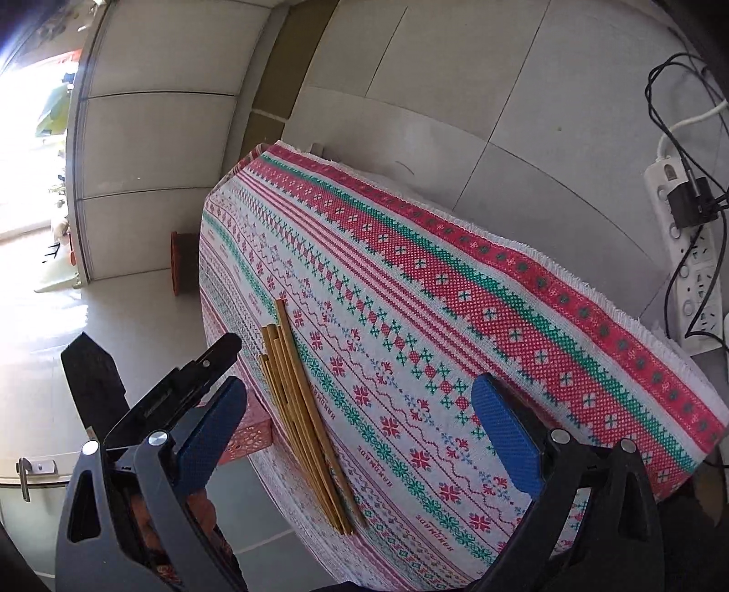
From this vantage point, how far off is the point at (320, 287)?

19.5 cm.

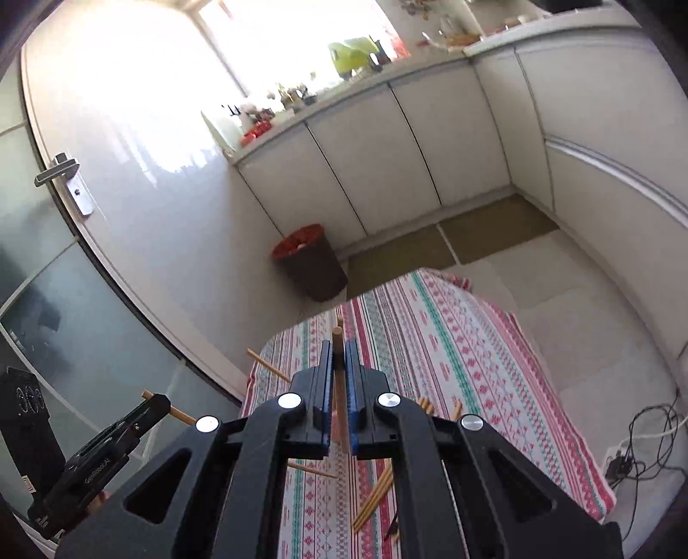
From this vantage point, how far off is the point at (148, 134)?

65.0 cm.

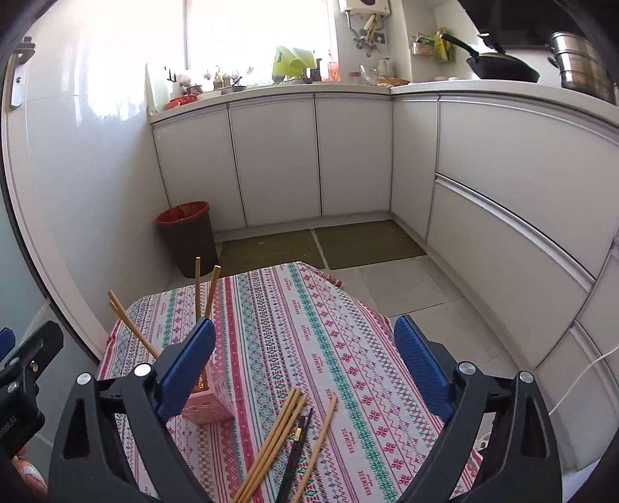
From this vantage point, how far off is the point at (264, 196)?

117.6 cm.

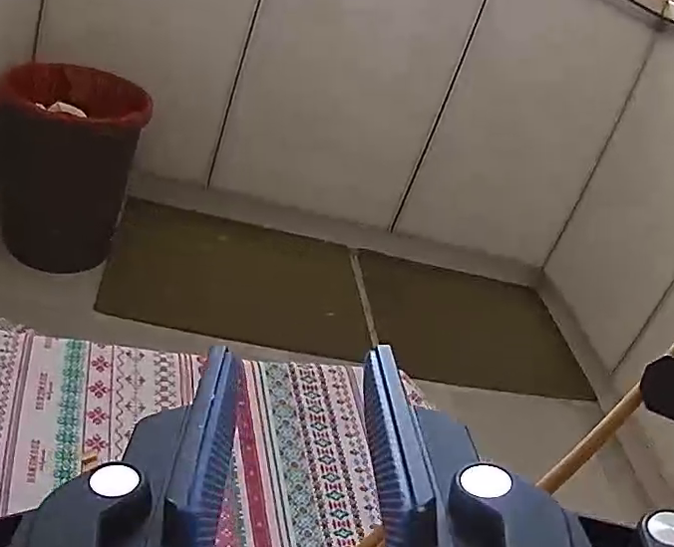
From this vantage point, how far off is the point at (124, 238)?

113.1 cm.

